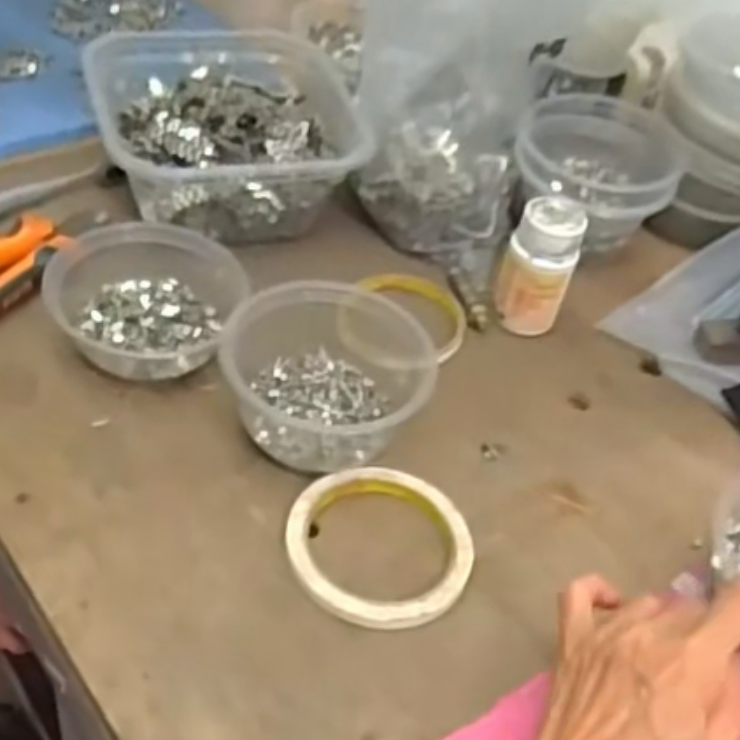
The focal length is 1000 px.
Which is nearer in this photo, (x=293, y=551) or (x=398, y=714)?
(x=398, y=714)

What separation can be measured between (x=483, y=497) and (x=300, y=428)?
4.38 inches

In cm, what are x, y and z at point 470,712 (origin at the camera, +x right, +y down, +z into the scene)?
(4.7, 16.1, 46.1)

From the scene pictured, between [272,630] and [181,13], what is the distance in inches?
23.35

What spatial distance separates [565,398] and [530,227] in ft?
0.36

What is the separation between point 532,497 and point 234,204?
10.53 inches

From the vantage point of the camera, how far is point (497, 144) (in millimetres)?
718

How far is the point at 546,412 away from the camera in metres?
0.62

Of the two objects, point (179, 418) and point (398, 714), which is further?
point (179, 418)

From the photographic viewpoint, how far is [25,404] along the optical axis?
1.835ft

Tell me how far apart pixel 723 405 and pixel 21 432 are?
1.397ft

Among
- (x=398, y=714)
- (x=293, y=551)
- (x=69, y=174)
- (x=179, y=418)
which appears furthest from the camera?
(x=69, y=174)

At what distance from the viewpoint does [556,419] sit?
618 millimetres

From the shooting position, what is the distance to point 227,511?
52.7 cm

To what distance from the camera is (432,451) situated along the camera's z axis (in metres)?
0.58

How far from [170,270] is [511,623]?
0.31 meters

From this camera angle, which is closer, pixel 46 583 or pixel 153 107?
pixel 46 583

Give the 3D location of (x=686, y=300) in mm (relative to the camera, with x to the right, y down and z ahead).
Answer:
(221, -48, 710)

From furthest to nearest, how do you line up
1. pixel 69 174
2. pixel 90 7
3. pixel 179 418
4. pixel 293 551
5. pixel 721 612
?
pixel 90 7 > pixel 69 174 > pixel 179 418 > pixel 293 551 > pixel 721 612

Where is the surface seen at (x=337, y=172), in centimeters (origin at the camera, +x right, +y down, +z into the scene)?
(-2.2, -13.0, 67.0)

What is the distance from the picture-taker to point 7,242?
615 millimetres

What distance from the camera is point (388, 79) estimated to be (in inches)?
25.63

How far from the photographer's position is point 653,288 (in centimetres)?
72.0
